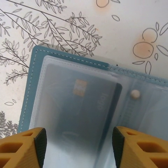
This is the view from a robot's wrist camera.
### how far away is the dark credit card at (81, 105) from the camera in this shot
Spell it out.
ten centimetres

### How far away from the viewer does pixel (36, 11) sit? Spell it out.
ten centimetres

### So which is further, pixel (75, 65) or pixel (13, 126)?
pixel (13, 126)

